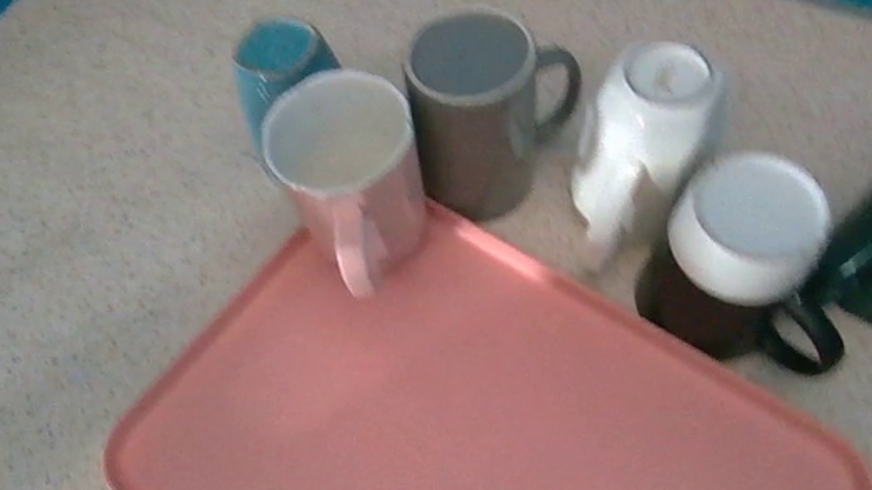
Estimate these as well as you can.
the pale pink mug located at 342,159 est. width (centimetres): 7
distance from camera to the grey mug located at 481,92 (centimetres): 35
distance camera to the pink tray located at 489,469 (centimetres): 38
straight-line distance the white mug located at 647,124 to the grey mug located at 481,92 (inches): 4
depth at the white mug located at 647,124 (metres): 0.35
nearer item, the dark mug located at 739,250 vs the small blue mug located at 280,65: dark mug
